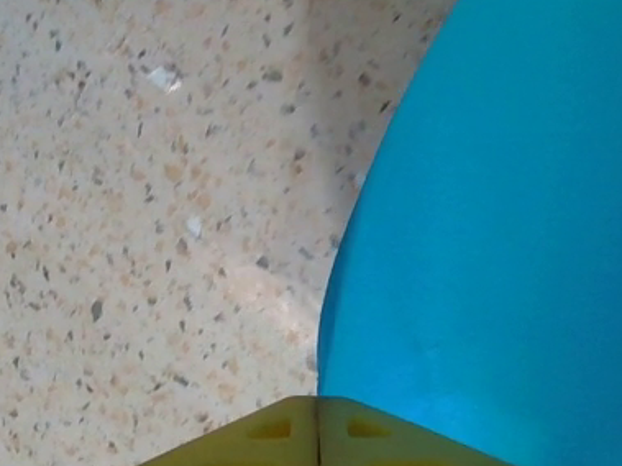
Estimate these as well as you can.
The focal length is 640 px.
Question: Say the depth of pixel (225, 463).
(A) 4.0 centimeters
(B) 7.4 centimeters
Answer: B

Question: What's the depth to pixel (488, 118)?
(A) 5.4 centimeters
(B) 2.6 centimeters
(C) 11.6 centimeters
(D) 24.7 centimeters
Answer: C

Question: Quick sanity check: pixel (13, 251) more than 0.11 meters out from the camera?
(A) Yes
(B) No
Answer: A

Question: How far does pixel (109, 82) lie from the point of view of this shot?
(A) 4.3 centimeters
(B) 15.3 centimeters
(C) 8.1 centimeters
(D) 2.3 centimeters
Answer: B

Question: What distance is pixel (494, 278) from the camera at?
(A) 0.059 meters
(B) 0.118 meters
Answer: B

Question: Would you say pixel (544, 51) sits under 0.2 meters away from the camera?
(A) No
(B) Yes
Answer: B

